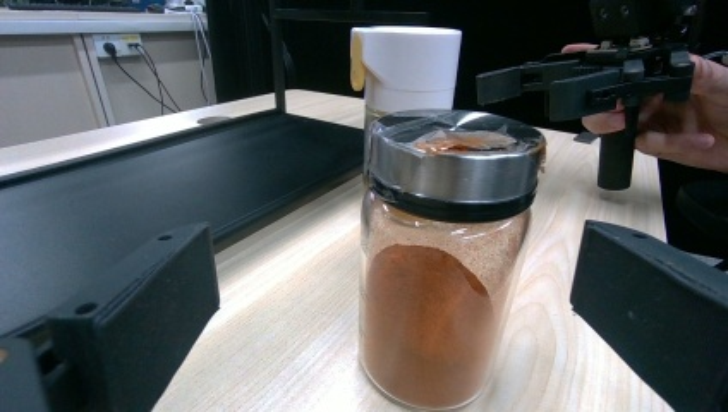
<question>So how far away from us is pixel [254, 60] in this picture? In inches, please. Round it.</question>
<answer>53 in</answer>
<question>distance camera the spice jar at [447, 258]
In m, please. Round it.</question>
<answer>0.11 m</answer>
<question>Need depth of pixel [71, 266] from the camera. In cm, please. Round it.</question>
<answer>21 cm</answer>
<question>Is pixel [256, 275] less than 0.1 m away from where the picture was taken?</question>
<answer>no</answer>
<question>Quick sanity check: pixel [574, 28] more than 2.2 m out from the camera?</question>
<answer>no</answer>
